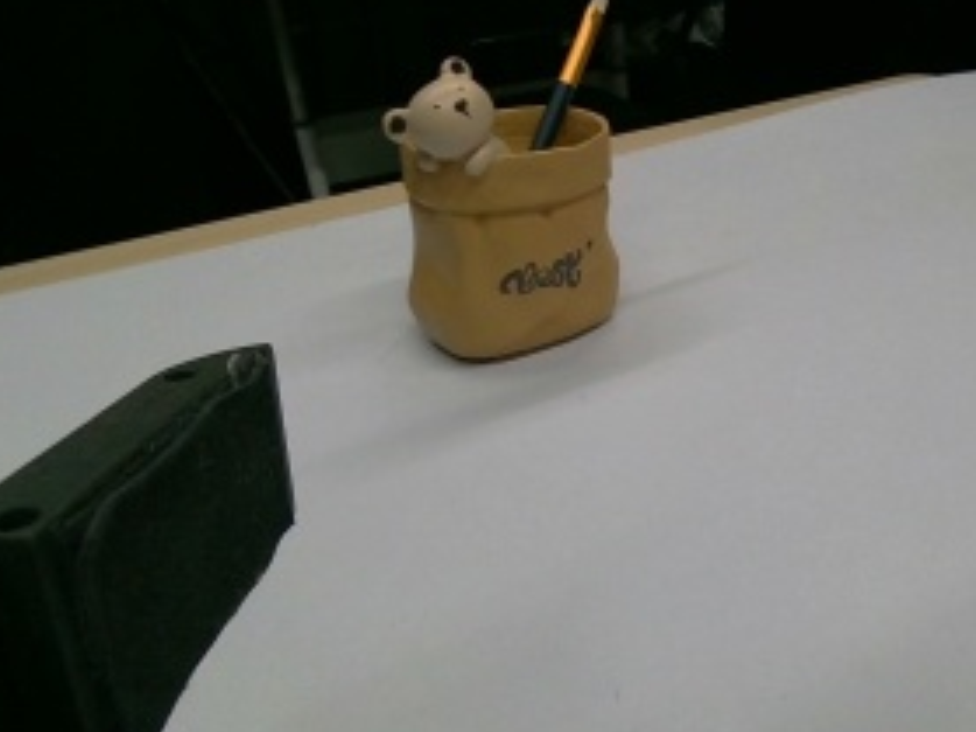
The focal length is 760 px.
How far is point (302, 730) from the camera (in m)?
0.168
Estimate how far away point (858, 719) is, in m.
0.164
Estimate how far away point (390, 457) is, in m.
0.246
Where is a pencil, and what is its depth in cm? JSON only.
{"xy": [550, 120], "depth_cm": 29.9}
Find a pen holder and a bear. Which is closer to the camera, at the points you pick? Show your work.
Pen holder: at (515, 274), depth ≈ 27.4 cm
Bear: at (442, 124), depth ≈ 23.8 cm
Depths: 23.8 < 27.4
Closer to the camera: bear
